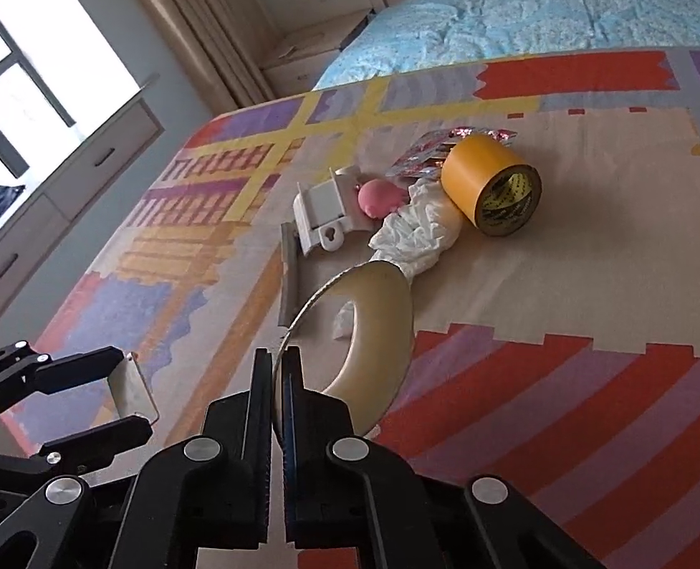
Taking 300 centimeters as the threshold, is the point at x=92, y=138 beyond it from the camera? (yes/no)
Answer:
no
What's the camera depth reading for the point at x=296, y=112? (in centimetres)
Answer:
47.4 centimeters
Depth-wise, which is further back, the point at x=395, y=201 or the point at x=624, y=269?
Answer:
the point at x=395, y=201
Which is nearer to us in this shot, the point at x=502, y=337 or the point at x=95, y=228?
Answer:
the point at x=502, y=337
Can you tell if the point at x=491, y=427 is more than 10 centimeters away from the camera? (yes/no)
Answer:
yes
